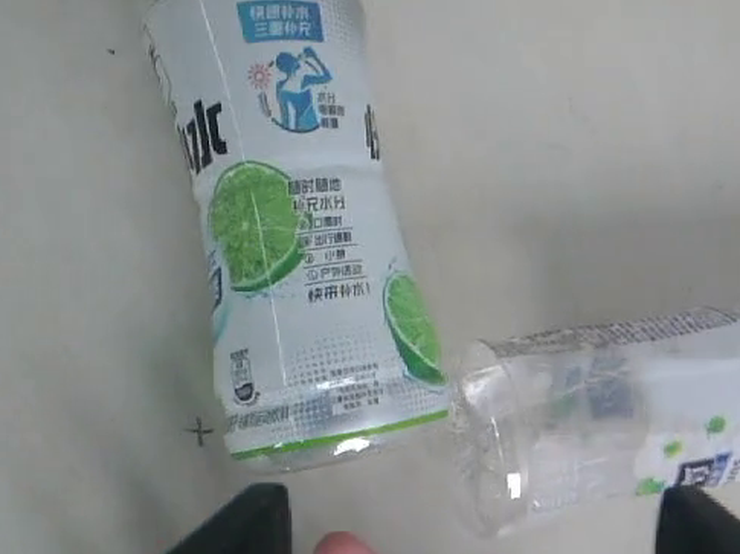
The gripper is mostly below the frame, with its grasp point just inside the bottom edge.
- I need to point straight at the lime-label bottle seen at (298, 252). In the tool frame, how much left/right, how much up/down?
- Left: 5 centimetres; up: 2 centimetres.
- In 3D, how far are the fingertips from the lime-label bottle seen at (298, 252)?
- 12 centimetres.
